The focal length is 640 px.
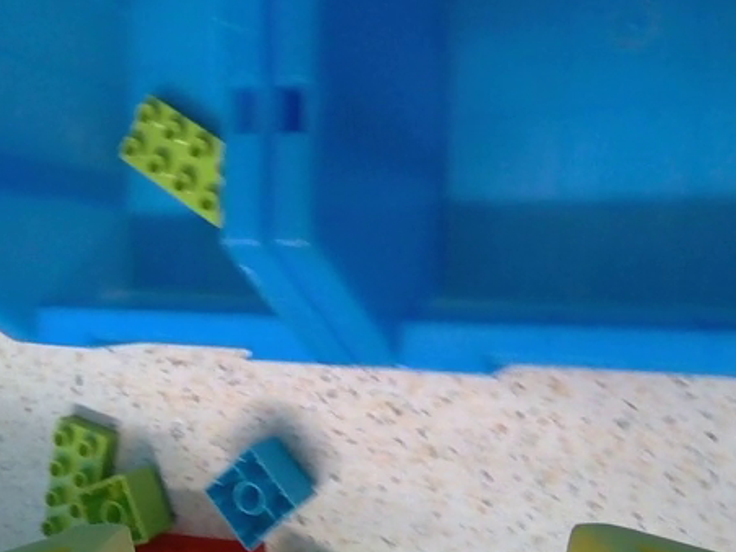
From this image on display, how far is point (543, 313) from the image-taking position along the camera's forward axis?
0.195m

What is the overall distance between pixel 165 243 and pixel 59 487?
0.137 metres

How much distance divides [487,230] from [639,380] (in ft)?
0.244

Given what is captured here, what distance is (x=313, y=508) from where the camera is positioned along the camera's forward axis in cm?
26.6

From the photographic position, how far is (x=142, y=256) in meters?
0.294

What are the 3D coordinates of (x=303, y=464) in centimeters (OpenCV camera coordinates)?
(-2.8, 8.1, 26.8)

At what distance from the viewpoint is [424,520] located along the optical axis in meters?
0.249

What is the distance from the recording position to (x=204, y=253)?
0.282 m

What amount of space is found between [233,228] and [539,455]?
0.149 meters

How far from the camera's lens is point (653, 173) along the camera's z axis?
219 millimetres

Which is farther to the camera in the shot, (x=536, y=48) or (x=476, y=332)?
(x=536, y=48)

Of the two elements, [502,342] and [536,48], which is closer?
[502,342]

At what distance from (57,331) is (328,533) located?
0.454ft

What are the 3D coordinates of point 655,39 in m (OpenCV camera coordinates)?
(0.095, -0.078, 0.220)

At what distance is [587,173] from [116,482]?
0.777ft

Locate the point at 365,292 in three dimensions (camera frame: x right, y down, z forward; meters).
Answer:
(-0.001, 0.005, 0.171)

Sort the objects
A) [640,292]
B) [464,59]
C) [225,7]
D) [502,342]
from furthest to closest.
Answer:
[464,59] > [640,292] > [502,342] > [225,7]

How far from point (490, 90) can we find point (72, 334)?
18.3 centimetres

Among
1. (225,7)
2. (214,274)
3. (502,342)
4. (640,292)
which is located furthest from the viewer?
(214,274)

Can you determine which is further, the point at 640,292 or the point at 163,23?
the point at 163,23

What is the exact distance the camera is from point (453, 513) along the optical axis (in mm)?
245

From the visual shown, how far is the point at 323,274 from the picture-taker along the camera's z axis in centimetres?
15.4

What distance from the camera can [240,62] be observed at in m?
0.148
